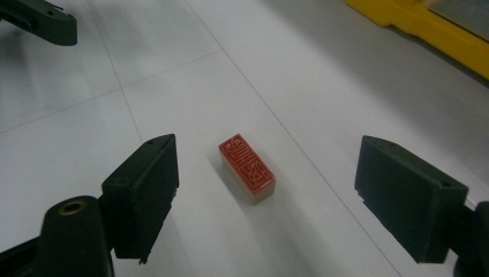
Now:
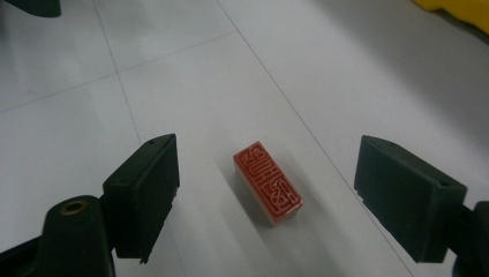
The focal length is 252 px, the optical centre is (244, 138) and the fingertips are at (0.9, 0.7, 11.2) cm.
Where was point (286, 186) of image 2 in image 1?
[261, 166]
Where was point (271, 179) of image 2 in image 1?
[249, 161]
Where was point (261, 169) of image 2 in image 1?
[240, 154]
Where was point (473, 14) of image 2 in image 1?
[416, 28]
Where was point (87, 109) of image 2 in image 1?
[95, 118]
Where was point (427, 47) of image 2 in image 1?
[381, 56]
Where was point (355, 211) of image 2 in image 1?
[323, 189]
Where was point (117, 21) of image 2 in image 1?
[120, 46]
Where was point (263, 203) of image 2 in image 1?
[242, 180]
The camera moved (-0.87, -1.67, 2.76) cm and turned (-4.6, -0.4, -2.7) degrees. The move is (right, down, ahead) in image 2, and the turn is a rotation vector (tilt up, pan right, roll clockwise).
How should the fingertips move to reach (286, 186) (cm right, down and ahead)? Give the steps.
Same point in image 1: (261, 166)
Lens distortion: small
Without the rotation = (261, 166) rotated by (4.6, 0.4, 2.7) degrees = (262, 146)
Shift in y = 146 − 186 = -40 px
Pixels from centre = 146 − 138 = 8 px
Depth = (focal length × move down − pixels from centre × move ahead) ÷ shift = (252 × (-1.67) − 8 × 2.76) ÷ (-40) = (-420.84 − 22.08) ÷ (-40) = -442.92 ÷ (-40) = 11.1 cm
Right of the camera = (x − centre x) × depth ÷ focal length = (286 − 244) × 11.1 ÷ 252 = 1.8 cm
Down from the camera = (y − centre y) × depth ÷ focal length = (186 − 138) × 11.1 ÷ 252 = 2.1 cm
Offset = (right, down, depth) − fingertips = (1.8, 2.1, 11.1) − (0.9, 0.7, 11.2) = (0.9, 1.4, -0.1) cm
Would the fingertips close on that exact spot? maybe
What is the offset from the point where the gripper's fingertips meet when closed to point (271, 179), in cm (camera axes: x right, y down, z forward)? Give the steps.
Same point in image 1: (249, 161)
Lens distortion: small
Without the rotation = (249, 161) rotated by (4.6, 0.4, 2.7) degrees = (250, 141)
Shift in y = 141 − 179 = -38 px
Pixels from centre = 141 − 138 = 3 px
Depth = (focal length × move down − pixels from centre × move ahead) ÷ shift = (252 × (-1.67) − 3 × 2.76) ÷ (-38) = (-420.84 − 8.28) ÷ (-38) = -429.12 ÷ (-38) = 11.3 cm
Right of the camera = (x − centre x) × depth ÷ focal length = (271 − 244) × 11.3 ÷ 252 = 1.2 cm
Down from the camera = (y − centre y) × depth ÷ focal length = (179 − 138) × 11.3 ÷ 252 = 1.8 cm
Offset = (right, down, depth) − fingertips = (1.2, 1.8, 11.3) − (0.9, 0.7, 11.2) = (0.3, 1.1, 0.1) cm
Would the fingertips close on that exact spot? maybe
